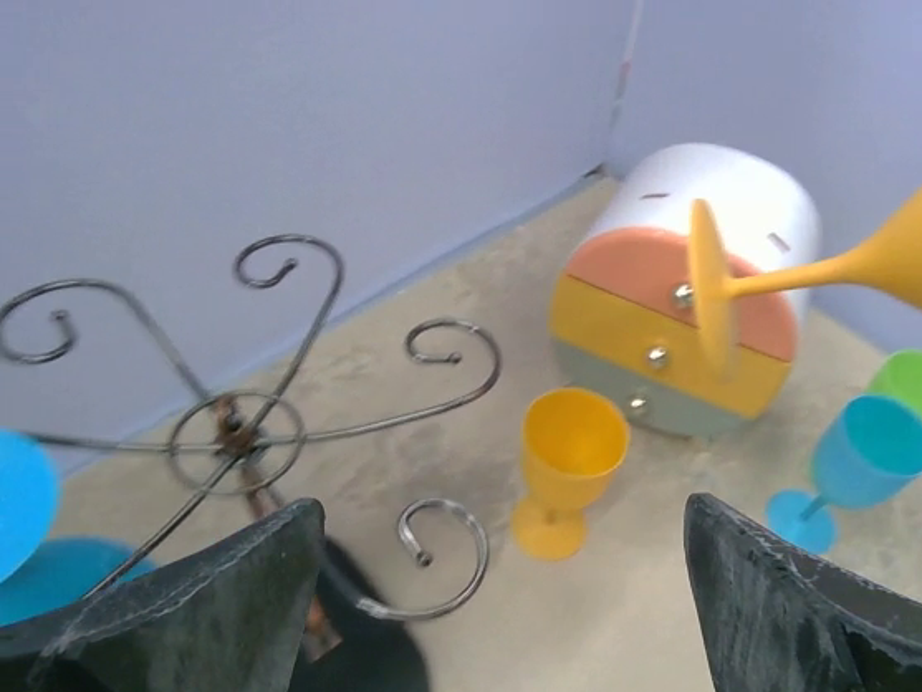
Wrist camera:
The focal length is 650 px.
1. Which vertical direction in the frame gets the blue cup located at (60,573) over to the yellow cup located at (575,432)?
up
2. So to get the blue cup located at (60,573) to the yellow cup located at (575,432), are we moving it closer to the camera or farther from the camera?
farther
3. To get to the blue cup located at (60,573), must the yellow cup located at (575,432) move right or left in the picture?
left
